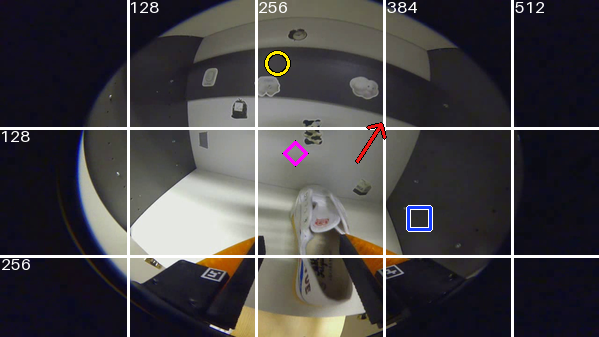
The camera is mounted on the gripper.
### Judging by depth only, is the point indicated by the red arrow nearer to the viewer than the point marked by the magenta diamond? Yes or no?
Yes

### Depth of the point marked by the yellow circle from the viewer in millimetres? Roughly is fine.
181

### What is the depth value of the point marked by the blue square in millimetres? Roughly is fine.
170

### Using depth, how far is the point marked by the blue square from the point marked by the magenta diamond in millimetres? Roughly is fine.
252

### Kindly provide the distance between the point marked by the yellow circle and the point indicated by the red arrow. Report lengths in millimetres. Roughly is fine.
210

